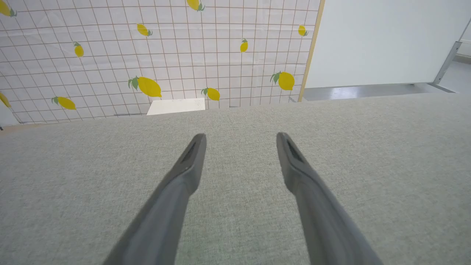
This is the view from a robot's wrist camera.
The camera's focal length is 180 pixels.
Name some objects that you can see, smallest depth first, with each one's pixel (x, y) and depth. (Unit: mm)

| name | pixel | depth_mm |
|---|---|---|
| lemon print curtain | [61, 60] | 617 |
| white board | [158, 107] | 738 |
| white board | [358, 42] | 920 |

